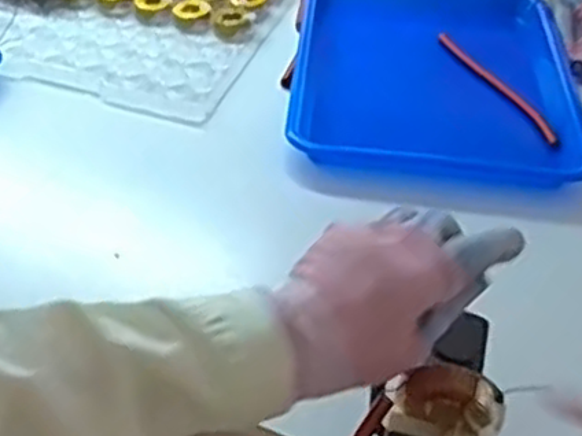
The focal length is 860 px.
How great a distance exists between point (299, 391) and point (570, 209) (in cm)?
38.3

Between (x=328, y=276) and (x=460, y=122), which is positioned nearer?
(x=328, y=276)

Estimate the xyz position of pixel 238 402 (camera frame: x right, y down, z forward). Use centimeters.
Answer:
(-2.5, 8.6, 40.4)

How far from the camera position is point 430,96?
82.8cm

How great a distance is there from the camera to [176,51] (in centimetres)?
85.4

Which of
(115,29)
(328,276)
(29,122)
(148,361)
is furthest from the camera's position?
(115,29)

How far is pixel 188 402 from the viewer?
1.290 feet

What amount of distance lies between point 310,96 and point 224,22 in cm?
15.3

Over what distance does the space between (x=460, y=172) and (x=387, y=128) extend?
0.252 feet

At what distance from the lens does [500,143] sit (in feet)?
2.567

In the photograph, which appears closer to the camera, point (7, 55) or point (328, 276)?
point (328, 276)

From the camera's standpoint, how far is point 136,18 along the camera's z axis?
89.1cm

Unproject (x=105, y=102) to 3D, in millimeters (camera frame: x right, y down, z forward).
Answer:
(-174, -109, 788)

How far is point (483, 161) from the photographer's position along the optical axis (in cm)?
76.4

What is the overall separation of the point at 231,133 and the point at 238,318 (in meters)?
0.371

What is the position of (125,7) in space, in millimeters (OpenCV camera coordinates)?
(-176, -226, 900)

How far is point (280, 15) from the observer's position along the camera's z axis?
918mm

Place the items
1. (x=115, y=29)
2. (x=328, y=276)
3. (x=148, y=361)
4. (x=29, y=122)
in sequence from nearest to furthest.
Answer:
1. (x=148, y=361)
2. (x=328, y=276)
3. (x=29, y=122)
4. (x=115, y=29)

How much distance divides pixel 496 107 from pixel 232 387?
502 mm

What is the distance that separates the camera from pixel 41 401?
0.358 metres

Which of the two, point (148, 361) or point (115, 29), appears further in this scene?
point (115, 29)

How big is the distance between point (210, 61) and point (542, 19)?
33.9cm

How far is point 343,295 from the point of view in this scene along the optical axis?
414 mm
